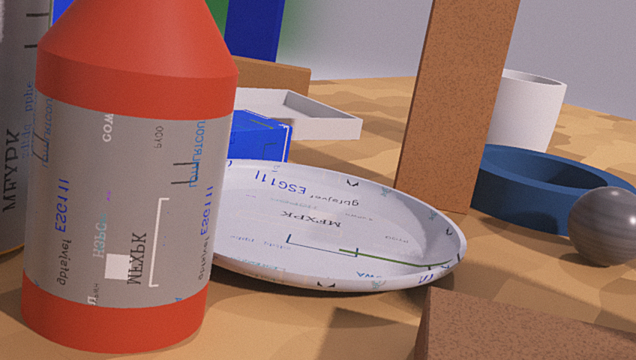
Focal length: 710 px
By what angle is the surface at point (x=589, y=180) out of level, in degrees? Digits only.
90

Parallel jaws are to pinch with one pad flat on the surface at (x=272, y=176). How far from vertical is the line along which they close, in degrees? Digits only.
31

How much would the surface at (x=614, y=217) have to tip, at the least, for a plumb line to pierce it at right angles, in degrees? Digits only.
62

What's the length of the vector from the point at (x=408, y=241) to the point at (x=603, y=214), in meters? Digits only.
0.10

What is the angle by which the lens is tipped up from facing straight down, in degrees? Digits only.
74

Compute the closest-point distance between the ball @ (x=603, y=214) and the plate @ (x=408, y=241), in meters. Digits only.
0.06

